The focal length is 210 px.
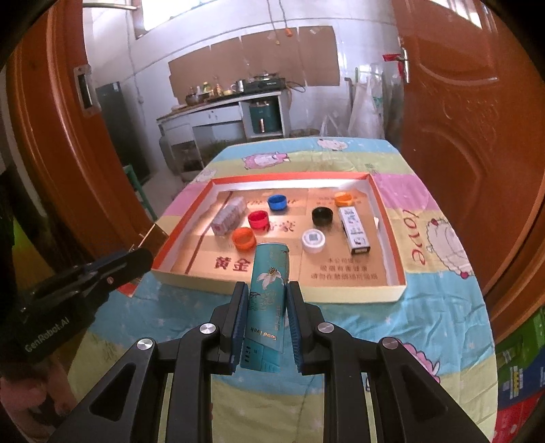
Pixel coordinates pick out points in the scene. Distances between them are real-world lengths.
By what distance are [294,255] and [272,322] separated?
15.5 centimetres

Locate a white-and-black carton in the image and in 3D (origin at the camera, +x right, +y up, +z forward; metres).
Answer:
[354,230], at (0.110, 0.003, 0.253)

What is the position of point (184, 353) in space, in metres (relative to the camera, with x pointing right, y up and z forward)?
(-0.031, -0.044, 0.063)

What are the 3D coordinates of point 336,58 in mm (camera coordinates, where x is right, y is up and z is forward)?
(628, 1636, 1378)

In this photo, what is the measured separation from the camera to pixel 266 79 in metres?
1.31

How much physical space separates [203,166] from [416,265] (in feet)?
6.65

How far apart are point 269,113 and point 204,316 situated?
174.2 centimetres

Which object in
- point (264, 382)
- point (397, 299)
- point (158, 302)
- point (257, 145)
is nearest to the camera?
point (264, 382)

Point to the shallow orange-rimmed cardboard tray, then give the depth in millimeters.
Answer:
[340, 272], 228 millimeters

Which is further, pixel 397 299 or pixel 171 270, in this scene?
pixel 171 270

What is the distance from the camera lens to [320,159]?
18.37 inches

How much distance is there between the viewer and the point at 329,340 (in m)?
0.07

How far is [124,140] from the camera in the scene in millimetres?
2000

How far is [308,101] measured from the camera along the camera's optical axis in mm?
1698

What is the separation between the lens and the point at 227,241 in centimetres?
29.3

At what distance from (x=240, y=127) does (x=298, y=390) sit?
2.11 meters

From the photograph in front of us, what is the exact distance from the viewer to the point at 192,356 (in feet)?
0.20

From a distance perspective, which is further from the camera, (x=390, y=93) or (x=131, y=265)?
(x=390, y=93)

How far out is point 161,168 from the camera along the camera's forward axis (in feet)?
8.44

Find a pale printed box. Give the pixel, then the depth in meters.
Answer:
[229, 216], 0.308 meters

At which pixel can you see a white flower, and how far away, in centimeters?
(269,277), 12.2 centimeters
